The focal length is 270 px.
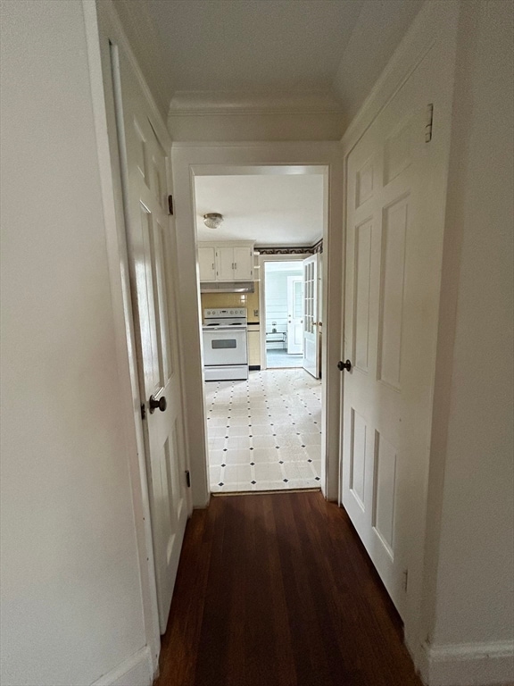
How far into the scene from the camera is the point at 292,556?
4.50 ft

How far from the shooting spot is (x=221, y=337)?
14.5 ft

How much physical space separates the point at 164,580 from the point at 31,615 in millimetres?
463

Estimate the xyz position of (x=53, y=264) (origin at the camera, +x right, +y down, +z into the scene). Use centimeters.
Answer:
(-50, -19, 67)

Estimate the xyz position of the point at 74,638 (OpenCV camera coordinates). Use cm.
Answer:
(-52, 84, 77)

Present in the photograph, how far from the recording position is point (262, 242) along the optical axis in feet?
14.9

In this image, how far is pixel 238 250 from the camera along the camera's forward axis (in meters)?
4.34

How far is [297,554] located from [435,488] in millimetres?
914

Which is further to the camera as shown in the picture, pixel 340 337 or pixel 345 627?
pixel 340 337

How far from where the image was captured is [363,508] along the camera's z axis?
135 centimetres

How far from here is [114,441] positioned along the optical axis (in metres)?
0.77

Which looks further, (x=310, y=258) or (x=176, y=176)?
(x=310, y=258)

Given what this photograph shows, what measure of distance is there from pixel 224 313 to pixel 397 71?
375 centimetres

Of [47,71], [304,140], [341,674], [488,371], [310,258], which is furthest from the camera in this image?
[310,258]

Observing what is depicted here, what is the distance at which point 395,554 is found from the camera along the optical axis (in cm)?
105

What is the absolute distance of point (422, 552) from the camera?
88 cm

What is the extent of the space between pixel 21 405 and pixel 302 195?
2.60 m

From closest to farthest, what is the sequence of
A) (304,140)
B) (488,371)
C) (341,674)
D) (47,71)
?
(47,71) < (488,371) < (341,674) < (304,140)

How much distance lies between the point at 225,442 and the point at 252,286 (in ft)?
8.80

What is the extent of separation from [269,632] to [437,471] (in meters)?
0.92

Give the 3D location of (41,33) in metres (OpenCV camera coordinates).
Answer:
(-0.49, -0.70, 0.61)

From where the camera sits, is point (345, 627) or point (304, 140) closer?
point (345, 627)

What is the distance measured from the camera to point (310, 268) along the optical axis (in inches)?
174
